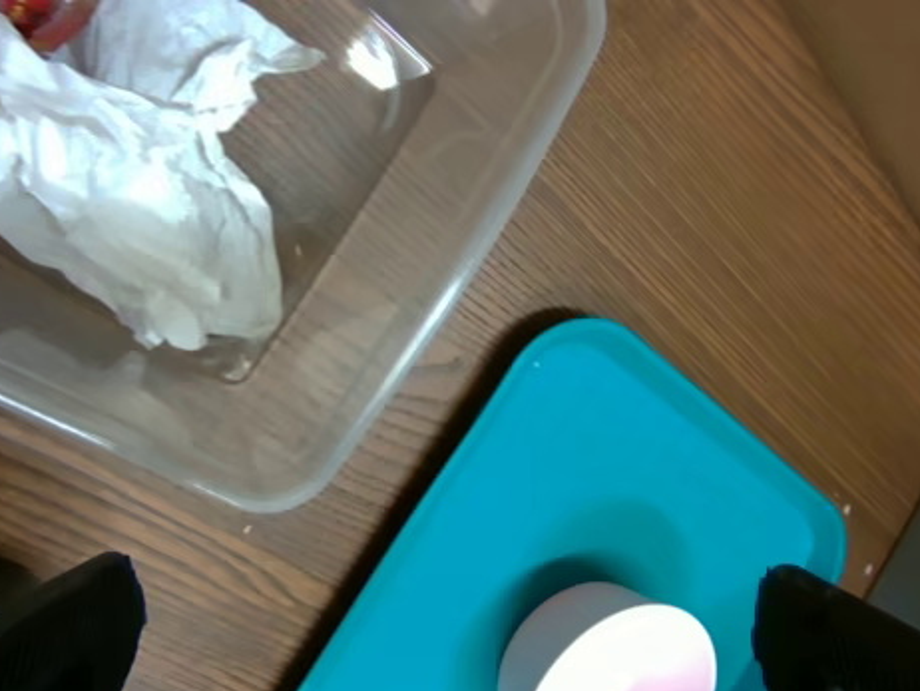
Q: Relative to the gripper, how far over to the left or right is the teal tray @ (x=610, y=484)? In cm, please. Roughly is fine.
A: right: 9 cm
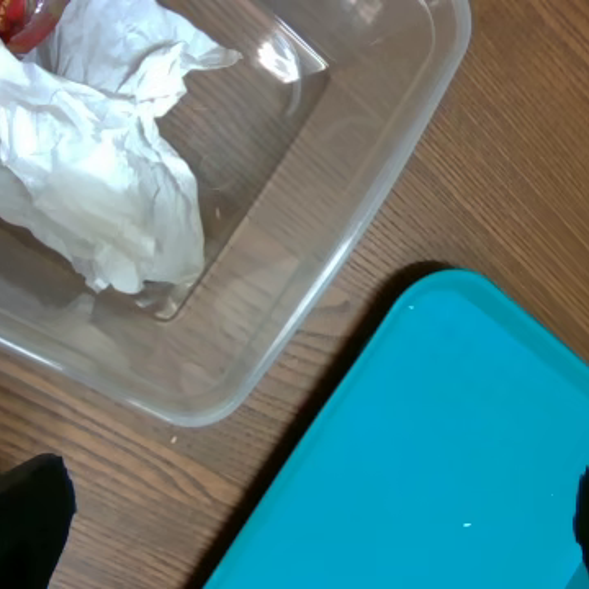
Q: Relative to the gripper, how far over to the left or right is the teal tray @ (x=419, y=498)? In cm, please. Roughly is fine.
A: right: 6 cm
